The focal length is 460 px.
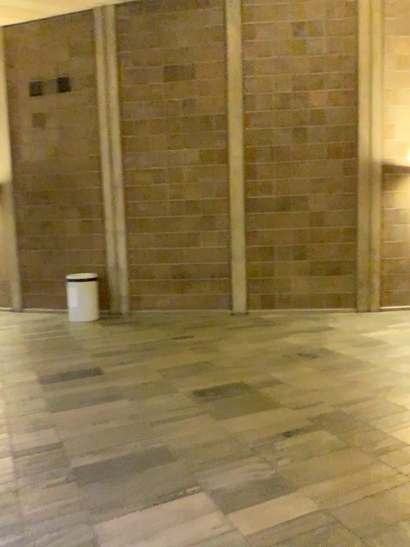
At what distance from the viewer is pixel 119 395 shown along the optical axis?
3.85 m

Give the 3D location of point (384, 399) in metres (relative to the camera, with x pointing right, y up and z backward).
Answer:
(1.41, -1.03, -3.57)

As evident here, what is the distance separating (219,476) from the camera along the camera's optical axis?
2.56 metres

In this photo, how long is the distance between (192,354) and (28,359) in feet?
5.77

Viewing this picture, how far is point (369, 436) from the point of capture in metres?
3.00

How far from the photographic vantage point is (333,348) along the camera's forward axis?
495 centimetres

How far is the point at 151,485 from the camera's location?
8.18 ft

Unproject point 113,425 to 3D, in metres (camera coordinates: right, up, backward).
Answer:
(-0.65, -1.13, -3.27)

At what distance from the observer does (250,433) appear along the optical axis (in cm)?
308

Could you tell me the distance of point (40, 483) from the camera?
2547 millimetres

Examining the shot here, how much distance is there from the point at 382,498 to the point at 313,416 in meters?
0.98

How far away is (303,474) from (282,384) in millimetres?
1444

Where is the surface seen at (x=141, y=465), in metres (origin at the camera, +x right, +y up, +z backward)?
(-0.37, -1.17, -2.70)

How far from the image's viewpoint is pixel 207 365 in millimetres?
4605

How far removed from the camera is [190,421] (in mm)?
3316
